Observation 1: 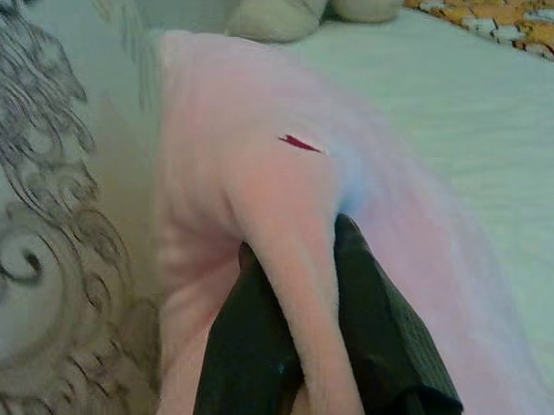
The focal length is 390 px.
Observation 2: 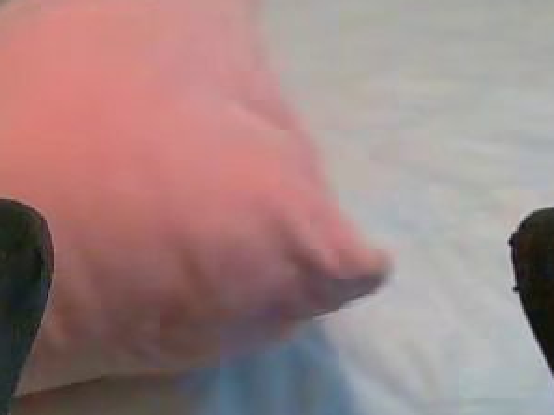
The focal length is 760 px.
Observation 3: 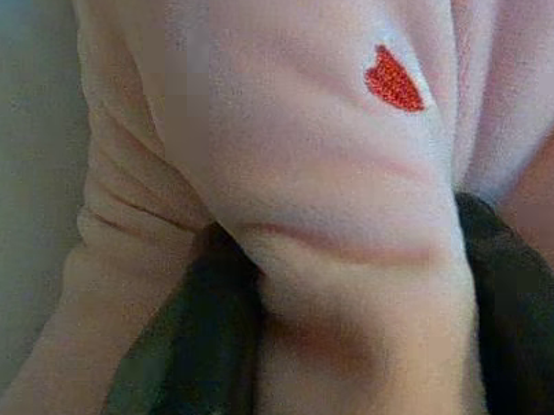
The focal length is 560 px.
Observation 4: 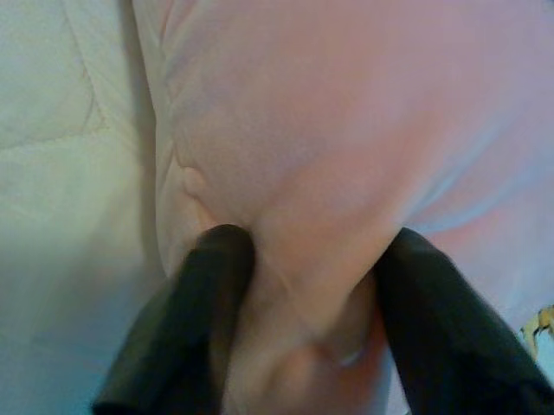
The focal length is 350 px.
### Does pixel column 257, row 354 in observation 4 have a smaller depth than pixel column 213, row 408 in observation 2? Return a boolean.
true

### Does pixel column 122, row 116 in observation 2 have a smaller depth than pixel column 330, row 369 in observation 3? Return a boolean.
false

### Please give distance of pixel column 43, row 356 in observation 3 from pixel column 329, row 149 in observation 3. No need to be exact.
approx. 7 cm

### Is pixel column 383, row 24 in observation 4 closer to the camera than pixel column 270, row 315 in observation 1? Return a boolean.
false

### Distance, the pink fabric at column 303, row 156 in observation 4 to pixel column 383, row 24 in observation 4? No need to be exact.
approx. 4 cm

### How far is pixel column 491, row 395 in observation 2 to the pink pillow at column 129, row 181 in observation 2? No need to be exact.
approx. 21 cm

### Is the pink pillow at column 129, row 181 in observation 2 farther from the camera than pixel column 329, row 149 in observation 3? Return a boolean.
true

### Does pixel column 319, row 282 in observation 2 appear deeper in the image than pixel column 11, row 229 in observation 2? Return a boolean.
true

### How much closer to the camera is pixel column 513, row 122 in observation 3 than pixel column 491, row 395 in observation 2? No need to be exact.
30 cm

